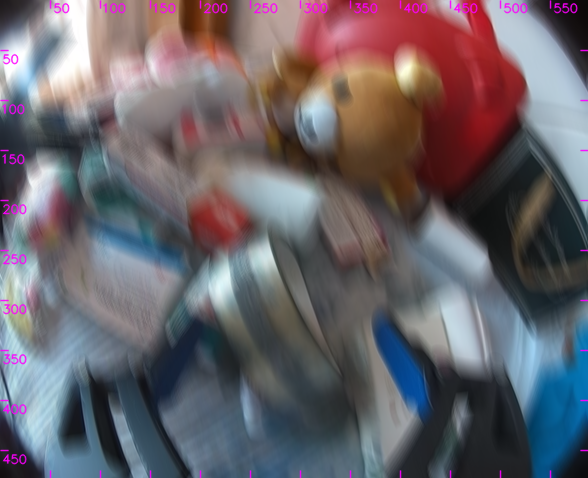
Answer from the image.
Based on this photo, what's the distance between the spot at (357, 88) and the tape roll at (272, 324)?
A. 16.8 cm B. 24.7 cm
A.
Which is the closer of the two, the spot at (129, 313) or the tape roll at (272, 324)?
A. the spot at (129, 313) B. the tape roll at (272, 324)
B.
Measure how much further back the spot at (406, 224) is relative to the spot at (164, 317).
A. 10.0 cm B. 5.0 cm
A.
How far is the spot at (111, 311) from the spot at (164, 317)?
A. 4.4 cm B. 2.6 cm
A.
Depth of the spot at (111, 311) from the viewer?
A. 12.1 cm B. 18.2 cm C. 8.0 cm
A.
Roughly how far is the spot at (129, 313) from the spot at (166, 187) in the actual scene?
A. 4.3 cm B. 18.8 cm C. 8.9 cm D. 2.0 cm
C.
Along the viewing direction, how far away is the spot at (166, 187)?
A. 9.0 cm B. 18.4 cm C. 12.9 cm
C.
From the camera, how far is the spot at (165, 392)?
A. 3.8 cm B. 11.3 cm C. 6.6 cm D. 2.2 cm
C.
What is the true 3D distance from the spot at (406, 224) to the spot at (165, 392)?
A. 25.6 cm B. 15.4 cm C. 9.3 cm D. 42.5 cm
A.
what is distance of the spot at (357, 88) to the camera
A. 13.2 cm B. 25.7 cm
A.
